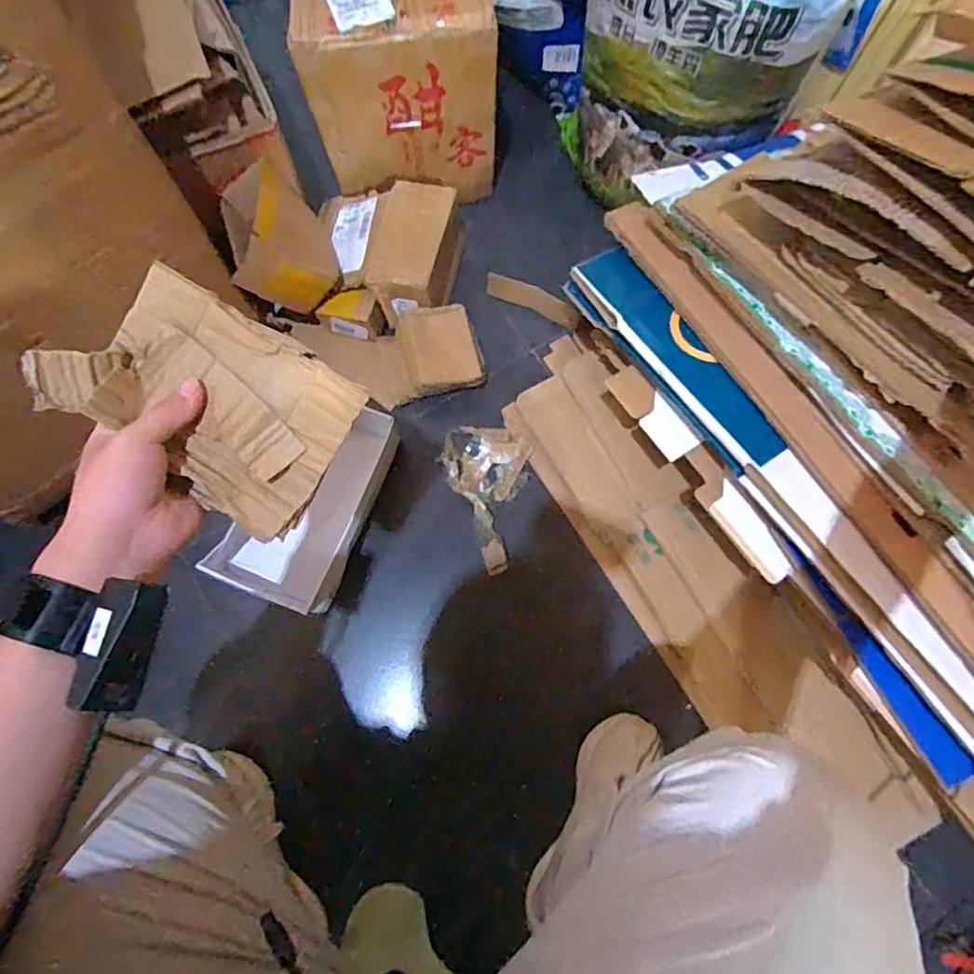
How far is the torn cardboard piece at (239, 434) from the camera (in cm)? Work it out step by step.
Edge pixels: (26, 351), (303, 513)
Actual span ~ 22.1 cm
Span in the image = sqrt((303 - 26)**2 + (513 - 351)**2) = 321 px
Focal length ~ 570 px
Depth = focal length * actual span / span in the image = 570 * 22.1 / 321 = 39.2 cm
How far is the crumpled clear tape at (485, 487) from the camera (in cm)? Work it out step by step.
Edge pixels: (516, 435), (488, 574)
Actual span ~ 20.2 cm
Span in the image = sqrt((516 - 488)**2 + (574 - 435)**2) = 142 px
Depth = focal length * actual span / span in the image = 570 * 20.2 / 142 = 81.1 cm
